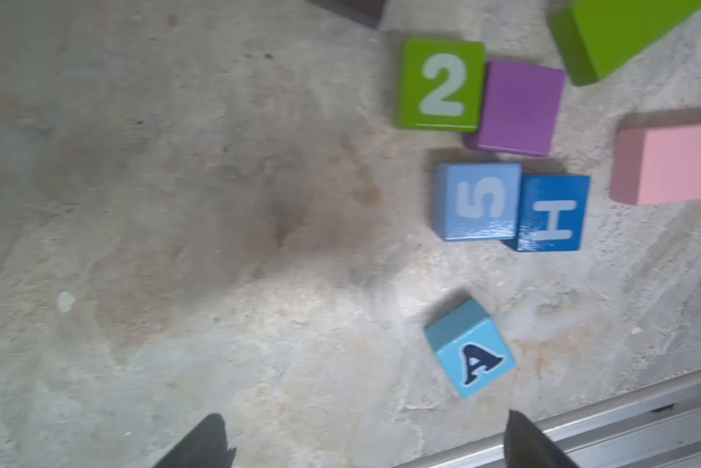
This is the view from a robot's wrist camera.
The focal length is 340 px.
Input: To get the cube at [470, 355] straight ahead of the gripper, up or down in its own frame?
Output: down
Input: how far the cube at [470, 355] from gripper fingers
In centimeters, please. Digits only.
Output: 6.9
